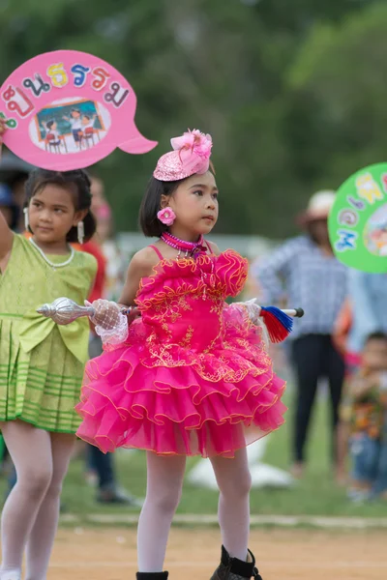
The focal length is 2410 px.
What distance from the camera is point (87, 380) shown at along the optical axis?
9336 mm

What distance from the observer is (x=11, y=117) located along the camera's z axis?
1020 centimetres

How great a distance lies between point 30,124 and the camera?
33.8 ft

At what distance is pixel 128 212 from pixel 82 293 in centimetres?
5702

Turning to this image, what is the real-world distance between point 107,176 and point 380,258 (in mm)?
57360

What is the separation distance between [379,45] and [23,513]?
2181 inches

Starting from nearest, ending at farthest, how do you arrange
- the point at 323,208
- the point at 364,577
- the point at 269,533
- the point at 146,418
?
the point at 146,418 < the point at 364,577 < the point at 269,533 < the point at 323,208

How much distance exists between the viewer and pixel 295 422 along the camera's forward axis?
19.0 meters

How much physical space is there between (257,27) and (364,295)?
56.3 m

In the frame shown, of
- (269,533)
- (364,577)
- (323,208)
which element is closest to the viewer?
(364,577)

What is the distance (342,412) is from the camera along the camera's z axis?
18.9 metres

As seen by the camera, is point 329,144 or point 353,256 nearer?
point 353,256

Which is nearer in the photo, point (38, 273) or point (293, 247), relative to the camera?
point (38, 273)

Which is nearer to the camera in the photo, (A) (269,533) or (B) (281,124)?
(A) (269,533)

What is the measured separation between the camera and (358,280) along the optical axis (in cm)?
1780

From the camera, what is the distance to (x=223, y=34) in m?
71.7

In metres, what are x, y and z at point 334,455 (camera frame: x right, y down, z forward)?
(1.19, 1.41, 20.47)

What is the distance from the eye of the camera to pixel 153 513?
9203 millimetres

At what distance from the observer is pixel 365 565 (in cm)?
1219

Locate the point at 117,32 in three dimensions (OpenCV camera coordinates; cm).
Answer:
(-238, -809, 7569)

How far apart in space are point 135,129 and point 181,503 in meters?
6.20

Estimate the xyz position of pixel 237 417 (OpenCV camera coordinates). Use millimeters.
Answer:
(165, 476, 9031)

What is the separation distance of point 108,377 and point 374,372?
27.8 ft
